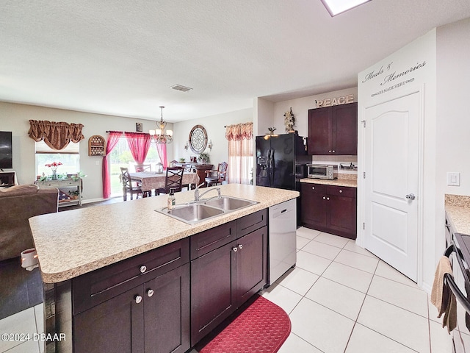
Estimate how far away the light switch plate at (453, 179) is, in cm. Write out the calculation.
Endpoints: (453, 172), (453, 186)
True size ≈ 13.6 cm
Size in the image = 186 − 172 = 14 px
Focal length ≈ 210 px
Depth = focal length × true size ÷ size in the image = 210 × 13.6 ÷ 14 = 204.0 cm
